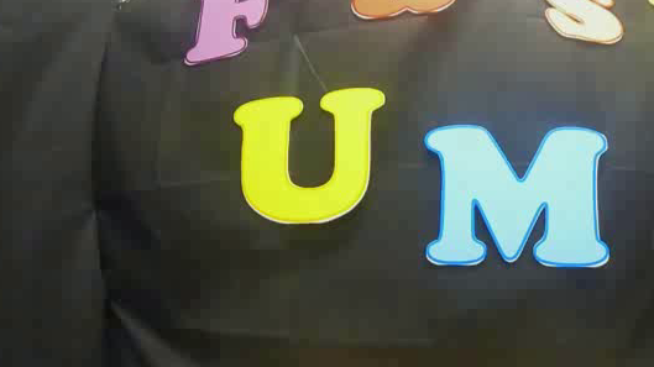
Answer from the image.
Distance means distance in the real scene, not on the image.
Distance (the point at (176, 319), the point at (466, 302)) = 63.4cm
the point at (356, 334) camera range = 75.2cm
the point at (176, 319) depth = 82.6cm
